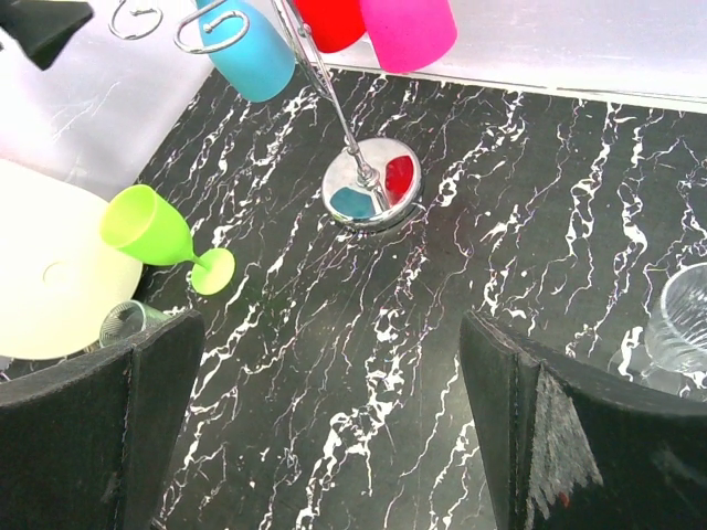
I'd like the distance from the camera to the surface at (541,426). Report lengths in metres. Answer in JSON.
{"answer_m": 0.089}
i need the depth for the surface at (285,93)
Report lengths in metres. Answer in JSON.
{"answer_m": 0.757}
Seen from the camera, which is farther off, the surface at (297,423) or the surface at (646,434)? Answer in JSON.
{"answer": "surface at (297,423)"}
